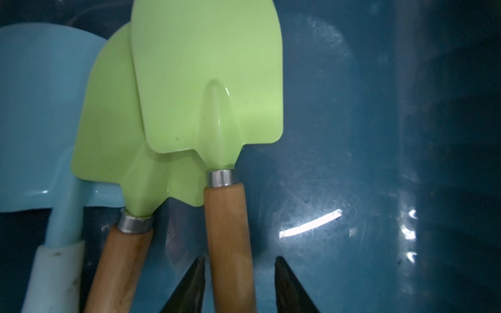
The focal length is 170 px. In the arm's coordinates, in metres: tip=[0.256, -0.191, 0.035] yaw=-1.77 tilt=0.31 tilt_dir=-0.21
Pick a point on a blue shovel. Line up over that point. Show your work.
Blue shovel: at (40, 108)
Spot straight below the gripper: (243, 250)
Error right in the image ~ -0.087 m
Error up in the image ~ 0.071 m
Image right, in the arm's axes = (cos(yaw), sin(yaw)) = (cos(-1.77), sin(-1.77)) = (-0.198, -0.980)
Image up, in the arm's axes = (-sin(yaw), cos(yaw)) = (0.980, -0.198)
Move = error right * image right + error up * image up = -0.087 * (-0.198, -0.980) + 0.071 * (0.980, -0.198) = (0.087, 0.071) m
New position = tip + move = (0.256, -0.191) + (0.087, 0.071) = (0.343, -0.120) m
Distance to move = sqrt(0.087**2 + 0.071**2) = 0.112 m
Already lined up (within 0.02 m)? 0.112 >= 0.02, so no
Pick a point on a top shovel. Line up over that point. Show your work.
Top shovel: at (211, 81)
Spot straight below the gripper: (243, 250)
Error right in the image ~ -0.015 m
Error up in the image ~ 0.084 m
Image right, in the arm's axes = (cos(yaw), sin(yaw)) = (cos(-1.77), sin(-1.77)) = (-0.198, -0.980)
Image up, in the arm's axes = (-sin(yaw), cos(yaw)) = (0.980, -0.198)
Move = error right * image right + error up * image up = -0.015 * (-0.198, -0.980) + 0.084 * (0.980, -0.198) = (0.085, -0.002) m
New position = tip + move = (0.256, -0.191) + (0.085, -0.002) = (0.341, -0.193) m
Distance to move = sqrt(0.085**2 + (-0.002)**2) = 0.085 m
Already lined up (within 0.02 m)? 0.085 >= 0.02, so no
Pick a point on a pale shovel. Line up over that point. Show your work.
Pale shovel: at (108, 121)
Spot straight below the gripper: (243, 250)
Error right in the image ~ -0.063 m
Error up in the image ~ 0.066 m
Image right, in the arm's axes = (cos(yaw), sin(yaw)) = (cos(-1.77), sin(-1.77)) = (-0.198, -0.980)
Image up, in the arm's axes = (-sin(yaw), cos(yaw)) = (0.980, -0.198)
Move = error right * image right + error up * image up = -0.063 * (-0.198, -0.980) + 0.066 * (0.980, -0.198) = (0.077, 0.049) m
New position = tip + move = (0.256, -0.191) + (0.077, 0.049) = (0.333, -0.142) m
Distance to move = sqrt(0.077**2 + 0.049**2) = 0.091 m
Already lined up (within 0.02 m)? 0.091 >= 0.02, so no
